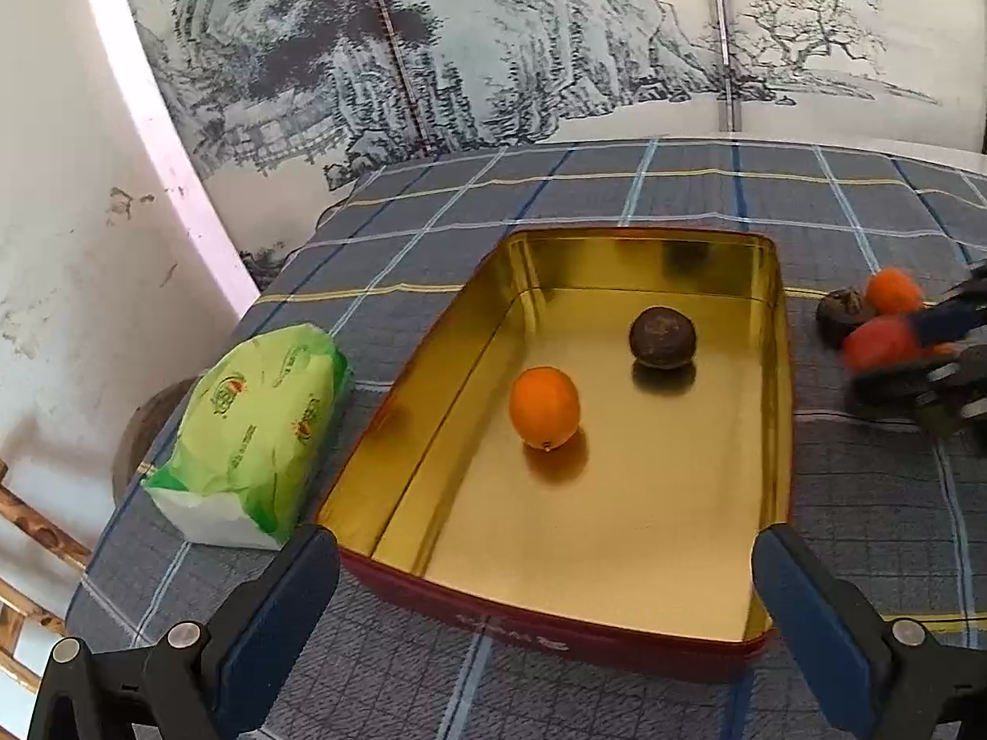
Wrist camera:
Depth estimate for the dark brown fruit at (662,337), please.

~10.2 inches

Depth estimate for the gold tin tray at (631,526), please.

~8.3 inches

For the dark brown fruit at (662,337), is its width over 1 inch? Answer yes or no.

yes

